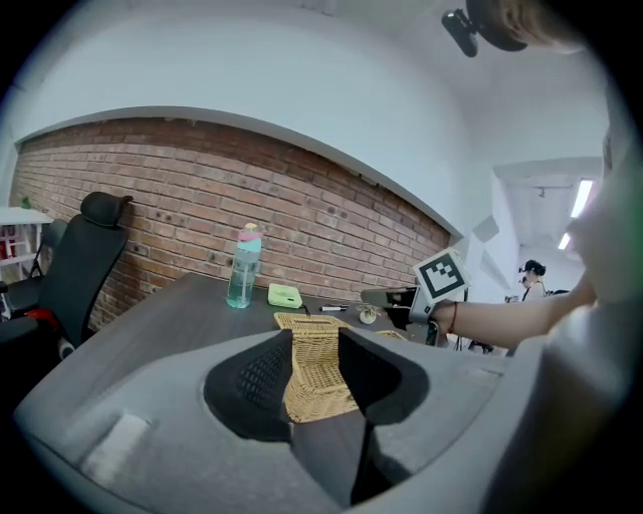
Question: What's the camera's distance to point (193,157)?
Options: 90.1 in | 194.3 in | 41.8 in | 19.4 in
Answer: 19.4 in

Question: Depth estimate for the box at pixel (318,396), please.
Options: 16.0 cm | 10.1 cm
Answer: 16.0 cm

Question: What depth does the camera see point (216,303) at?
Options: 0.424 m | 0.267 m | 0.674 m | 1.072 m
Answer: 0.424 m

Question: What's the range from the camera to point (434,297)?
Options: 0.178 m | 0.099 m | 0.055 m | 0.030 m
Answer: 0.178 m

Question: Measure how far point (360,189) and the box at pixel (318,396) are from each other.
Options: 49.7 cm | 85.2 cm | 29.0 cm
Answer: 85.2 cm

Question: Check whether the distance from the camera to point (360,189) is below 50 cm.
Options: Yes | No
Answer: No

